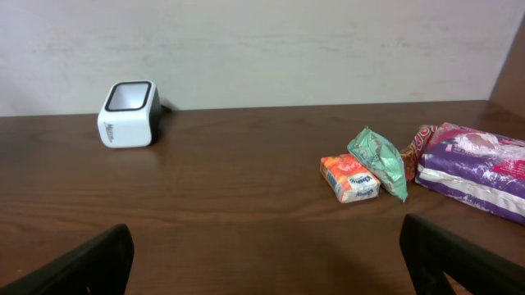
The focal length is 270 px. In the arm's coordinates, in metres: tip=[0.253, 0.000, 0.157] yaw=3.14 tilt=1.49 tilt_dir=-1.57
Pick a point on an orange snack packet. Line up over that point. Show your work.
Orange snack packet: at (354, 183)
Going straight down, the gripper lands: below the picture
Error right in the picture ≈ 0.116 m
Error up in the picture ≈ 0.210 m
Picture right, in the arm's axes = (cos(yaw), sin(yaw)) = (cos(3.14), sin(3.14)) = (-1.000, 0.002)
Picture up, in the arm's axes = (-sin(yaw), cos(yaw)) = (-0.002, -1.000)
Move = error right * picture right + error up * picture up = 0.116 * (-1.000, 0.002) + 0.210 * (-0.002, -1.000) = (-0.116, -0.210) m
Target = tip + move = (0.253, 0.000) + (-0.116, -0.210) = (0.137, -0.210) m
Length of the move = sqrt((-0.116)^2 + (-0.210)^2) = 0.240 m
Lined up before moving (within 0.02 m)? 0.240 >= 0.02, so no
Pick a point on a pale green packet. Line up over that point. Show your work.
Pale green packet: at (371, 147)
Going straight down, the gripper lands: below the picture
Error right in the picture ≈ 0.153 m
Error up in the picture ≈ 0.264 m
Picture right, in the arm's axes = (cos(yaw), sin(yaw)) = (cos(3.14), sin(3.14)) = (-1.000, 0.002)
Picture up, in the arm's axes = (-sin(yaw), cos(yaw)) = (-0.002, -1.000)
Move = error right * picture right + error up * picture up = 0.153 * (-1.000, 0.002) + 0.264 * (-0.002, -1.000) = (-0.154, -0.264) m
Target = tip + move = (0.253, 0.000) + (-0.154, -0.264) = (0.099, -0.264) m
Length of the move = sqrt((-0.154)^2 + (-0.264)^2) = 0.306 m
Lined up before moving (within 0.02 m)? 0.306 >= 0.02, so no
